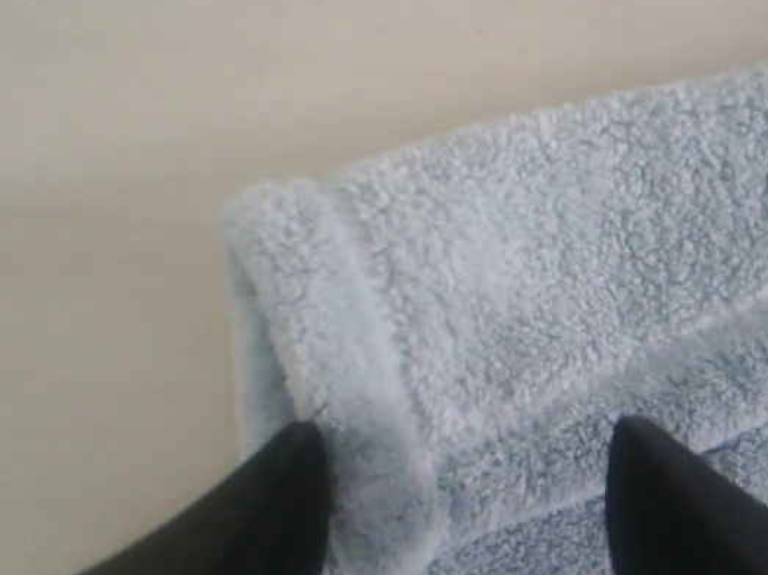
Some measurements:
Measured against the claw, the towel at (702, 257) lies right.
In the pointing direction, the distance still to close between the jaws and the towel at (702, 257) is 4.2 cm.
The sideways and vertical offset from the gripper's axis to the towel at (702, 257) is 4.6 cm to the right and 3.1 cm up.
